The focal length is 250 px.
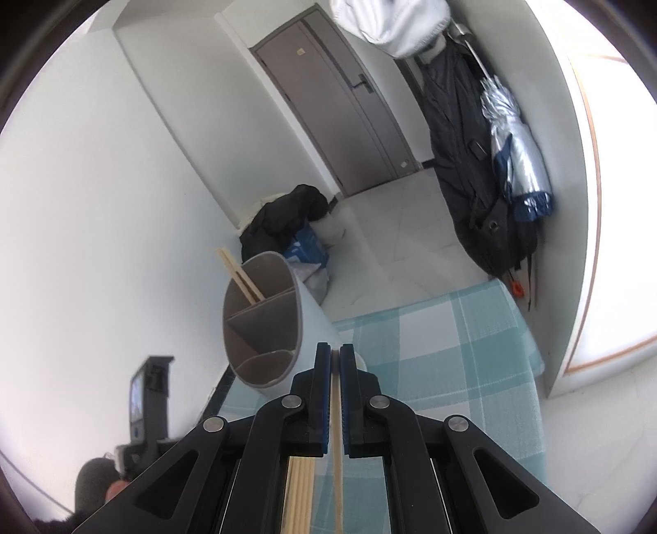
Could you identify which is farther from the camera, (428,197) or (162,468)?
(428,197)

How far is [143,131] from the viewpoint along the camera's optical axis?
85.6 cm

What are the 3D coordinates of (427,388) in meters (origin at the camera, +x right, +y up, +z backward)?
(0.096, -0.109, -0.240)

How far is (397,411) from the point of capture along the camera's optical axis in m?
0.072

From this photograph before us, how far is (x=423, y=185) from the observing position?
1.861 meters

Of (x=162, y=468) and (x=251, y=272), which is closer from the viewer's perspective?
(x=162, y=468)

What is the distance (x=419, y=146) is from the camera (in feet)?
6.717

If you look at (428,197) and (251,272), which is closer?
(251,272)

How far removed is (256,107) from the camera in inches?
68.35

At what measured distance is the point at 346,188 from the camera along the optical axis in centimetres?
258.3

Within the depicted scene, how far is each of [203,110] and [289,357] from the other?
1825mm

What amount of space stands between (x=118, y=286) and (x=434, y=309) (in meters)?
1.105

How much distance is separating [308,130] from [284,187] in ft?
2.912

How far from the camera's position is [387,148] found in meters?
2.159

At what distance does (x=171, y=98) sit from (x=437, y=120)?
164.4cm

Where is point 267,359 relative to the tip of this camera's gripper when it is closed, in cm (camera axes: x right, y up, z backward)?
(-6.7, -3.6, -10.4)

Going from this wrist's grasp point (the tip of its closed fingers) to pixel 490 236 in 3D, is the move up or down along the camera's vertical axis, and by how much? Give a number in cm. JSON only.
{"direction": "up", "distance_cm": 11.9}

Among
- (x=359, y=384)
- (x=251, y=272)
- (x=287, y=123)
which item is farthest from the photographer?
(x=287, y=123)

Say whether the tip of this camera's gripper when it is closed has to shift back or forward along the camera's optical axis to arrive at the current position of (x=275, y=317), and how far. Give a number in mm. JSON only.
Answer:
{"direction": "forward", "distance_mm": 122}

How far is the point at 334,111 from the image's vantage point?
2.030 metres

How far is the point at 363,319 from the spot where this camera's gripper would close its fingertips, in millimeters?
256

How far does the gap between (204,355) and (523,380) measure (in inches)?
47.10

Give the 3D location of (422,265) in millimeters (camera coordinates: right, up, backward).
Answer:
(398, 91, -1112)

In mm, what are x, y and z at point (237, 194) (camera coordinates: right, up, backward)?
(-613, 565, -1433)

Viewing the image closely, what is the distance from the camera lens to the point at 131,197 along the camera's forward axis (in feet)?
2.701

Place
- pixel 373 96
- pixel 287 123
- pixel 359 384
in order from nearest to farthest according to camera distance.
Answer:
pixel 359 384
pixel 373 96
pixel 287 123

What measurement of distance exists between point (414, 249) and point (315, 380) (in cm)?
124.0
